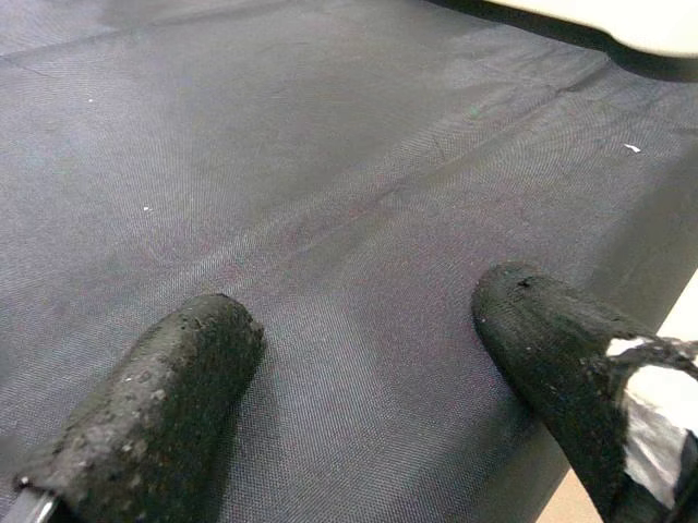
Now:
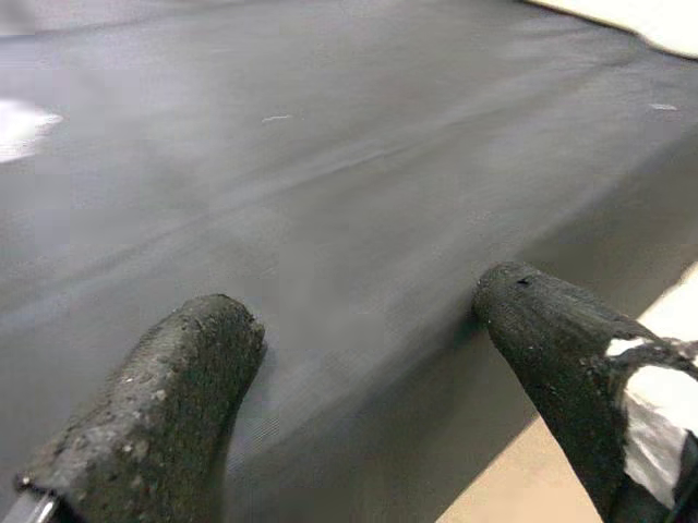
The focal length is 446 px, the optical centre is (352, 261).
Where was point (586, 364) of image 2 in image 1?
on the gripper
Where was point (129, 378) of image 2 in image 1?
on the gripper
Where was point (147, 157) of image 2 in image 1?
out of view
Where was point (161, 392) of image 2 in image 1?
on the gripper
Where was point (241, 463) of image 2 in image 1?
moved
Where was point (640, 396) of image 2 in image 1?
on the gripper
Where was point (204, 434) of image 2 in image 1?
on the gripper
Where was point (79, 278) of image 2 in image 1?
out of view
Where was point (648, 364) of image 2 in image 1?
on the gripper
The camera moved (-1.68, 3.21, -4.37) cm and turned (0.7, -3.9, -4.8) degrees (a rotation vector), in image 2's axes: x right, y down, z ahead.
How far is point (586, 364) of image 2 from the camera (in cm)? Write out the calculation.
In image 1: it moves with the camera, so can't triangulate
Depth by eye: about 6.7 cm
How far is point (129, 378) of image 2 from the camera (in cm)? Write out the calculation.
In image 1: it moves with the camera, so can't triangulate
Depth by eye: about 6.4 cm
